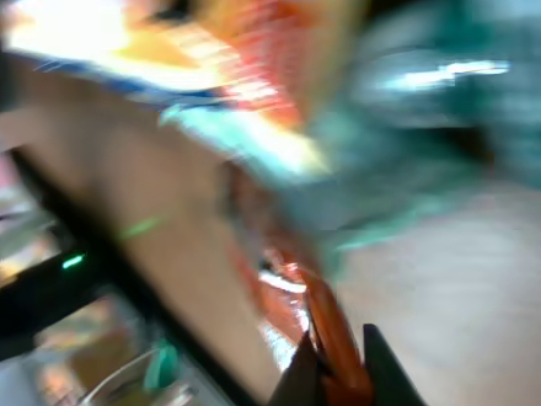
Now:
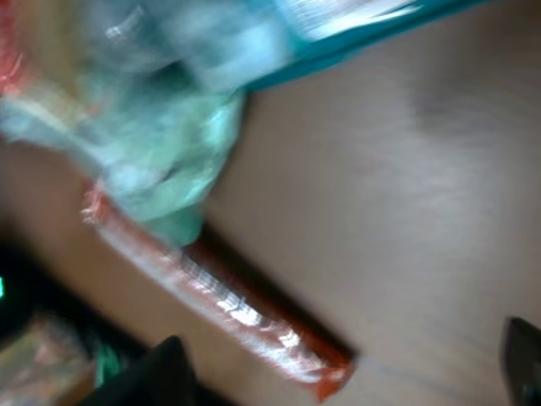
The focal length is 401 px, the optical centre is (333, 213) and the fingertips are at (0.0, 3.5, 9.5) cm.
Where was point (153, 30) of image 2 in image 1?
[462, 101]
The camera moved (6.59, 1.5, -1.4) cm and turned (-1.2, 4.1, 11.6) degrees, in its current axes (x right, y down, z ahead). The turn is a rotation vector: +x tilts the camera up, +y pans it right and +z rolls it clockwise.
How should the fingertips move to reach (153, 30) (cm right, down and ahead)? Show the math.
Match in image 1: (462, 101)
Lens distortion: small
Corrected for the turn = (462, 101) rotated by (1.2, -4.1, -11.6) degrees = (406, 73)
Disparity in x = 406 - 153 = 253 px
Pixels from centre = 406 - 333 = 73 px
Depth = (focal length * move right - pixels from centre * move ahead) / disparity = (401 * 6.59 - 73 * (-1.4)) / 253 = (2642.59 - (-102.2)) / 253 = 2744.79 / 253 = 10.8 cm
Right of the camera = (x - centre x) * depth / focal length = (153 - 333) * 10.8 / 401 = -4.8 cm
Down from the camera = (y - centre y) * depth / focal length = (30 - 213) * 10.8 / 401 = -4.9 cm
Offset = (right, down, depth) - fingertips = (-4.8, -4.9, 10.8) - (0.0, 3.5, 9.5) = (-4.8, -8.4, 1.3) cm
Would closing now pinch that exact spot? no
